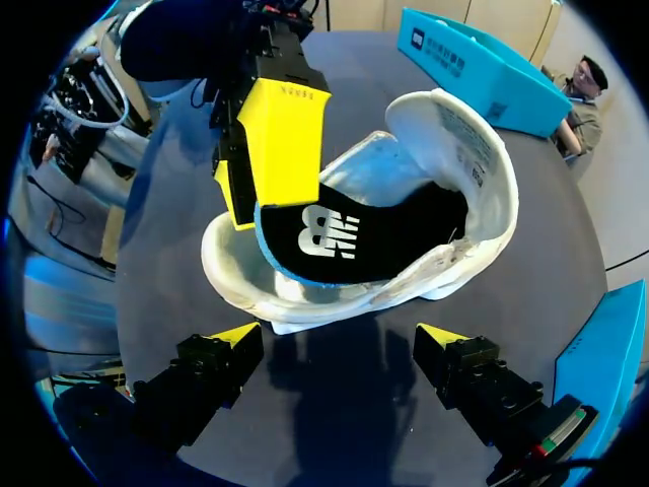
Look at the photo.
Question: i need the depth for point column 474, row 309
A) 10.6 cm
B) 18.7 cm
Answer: B

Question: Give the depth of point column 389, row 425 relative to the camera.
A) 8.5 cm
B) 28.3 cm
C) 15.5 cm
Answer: C

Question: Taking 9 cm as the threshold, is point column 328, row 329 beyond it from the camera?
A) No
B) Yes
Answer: B

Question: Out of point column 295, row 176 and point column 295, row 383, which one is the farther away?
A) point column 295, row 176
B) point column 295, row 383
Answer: B

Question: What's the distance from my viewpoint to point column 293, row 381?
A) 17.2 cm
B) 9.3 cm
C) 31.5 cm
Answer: A

